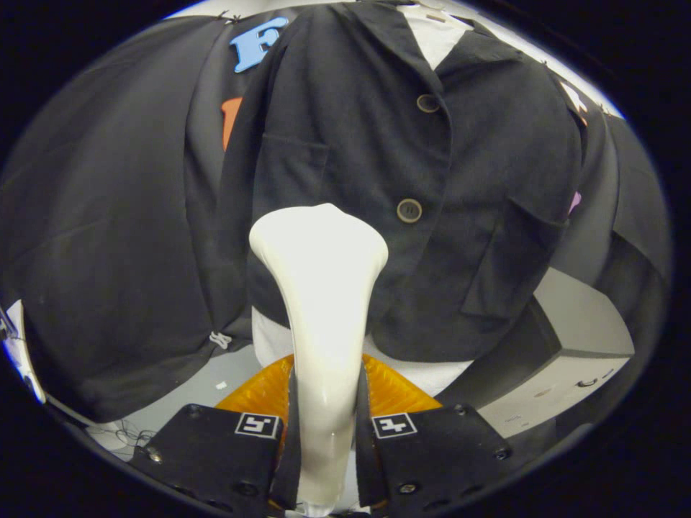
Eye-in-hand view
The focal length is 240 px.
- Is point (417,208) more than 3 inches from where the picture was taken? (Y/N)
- Y
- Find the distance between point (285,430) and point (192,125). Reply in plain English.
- My estimate is 36 inches.
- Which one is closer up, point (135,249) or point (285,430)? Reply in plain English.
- Point (285,430) is nearer.
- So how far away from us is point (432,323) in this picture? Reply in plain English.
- Maybe 9 inches.
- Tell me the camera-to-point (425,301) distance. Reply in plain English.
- Roughly 9 inches.
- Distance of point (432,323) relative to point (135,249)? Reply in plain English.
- My estimate is 35 inches.
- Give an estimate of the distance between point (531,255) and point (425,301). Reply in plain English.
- 5 inches or so.
